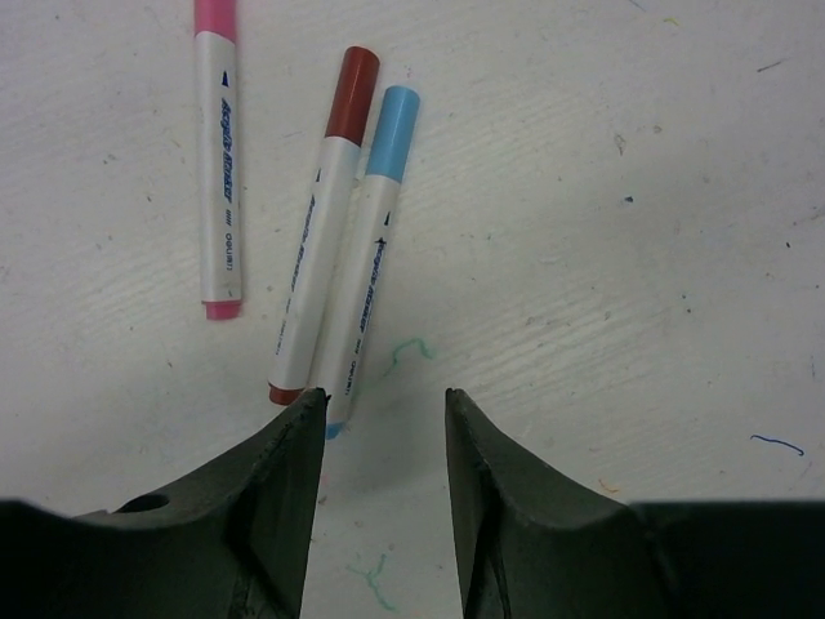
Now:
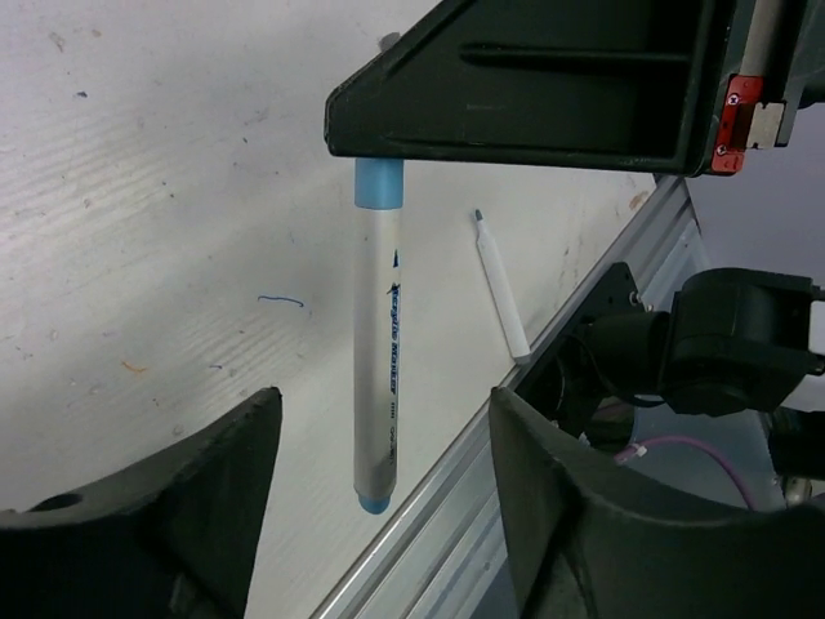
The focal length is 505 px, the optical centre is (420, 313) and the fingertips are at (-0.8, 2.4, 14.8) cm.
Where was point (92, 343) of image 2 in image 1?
[579, 456]
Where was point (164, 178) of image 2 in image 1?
[685, 291]
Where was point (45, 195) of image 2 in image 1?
[574, 305]
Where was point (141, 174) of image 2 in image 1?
[664, 286]
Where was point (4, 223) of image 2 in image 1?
[537, 331]
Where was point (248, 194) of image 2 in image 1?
[773, 311]
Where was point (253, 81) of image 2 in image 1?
[818, 169]
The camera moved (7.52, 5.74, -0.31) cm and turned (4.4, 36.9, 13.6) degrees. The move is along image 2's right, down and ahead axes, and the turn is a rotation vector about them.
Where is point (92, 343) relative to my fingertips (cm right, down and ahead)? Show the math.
Same point in image 1: (579, 456)
Lens distortion: small
Corrected for the turn = (579, 456) rotated by (-4.4, -36.9, -13.6) degrees = (281, 496)
Parallax in x = 281 - 92 = 189 px
Pixels from centre = 281 - 420 = -139 px
Depth = (focal length · move right - pixels from centre · move ahead) / parallax = (505 · 7.52 - (-139) · (-0.31)) / 189 = (3797.6 - 43.09) / 189 = 3754.51 / 189 = 19.9 cm
Right of the camera ≈ -13.1 cm
Down from the camera ≈ 1.2 cm
From the fingertips = (right, down, depth) - fingertips = (-13.1, 1.2, 19.9) - (-0.8, 2.4, 14.8) = (-12.3, -1.2, 5.1) cm
Is that point where the fingertips would close? no
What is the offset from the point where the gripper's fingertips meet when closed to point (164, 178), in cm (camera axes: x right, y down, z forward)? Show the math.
Same point in image 1: (685, 291)
Lens distortion: small
Corrected for the turn = (685, 291) rotated by (-4.4, -36.9, -13.6) degrees = (334, 313)
Parallax in x = 334 - 164 = 170 px
Pixels from centre = 334 - 420 = -86 px
Depth = (focal length · move right - pixels from centre · move ahead) / parallax = (505 · 7.52 - (-86) · (-0.31)) / 170 = (3797.6 - 26.66) / 170 = 3770.94 / 170 = 22.2 cm
Right of the camera ≈ -11.4 cm
Down from the camera ≈ -6.0 cm
From the fingertips = (right, down, depth) - fingertips = (-11.4, -6.0, 22.2) - (-0.8, 2.4, 14.8) = (-10.6, -8.4, 7.4) cm
Is that point where the fingertips would close? no
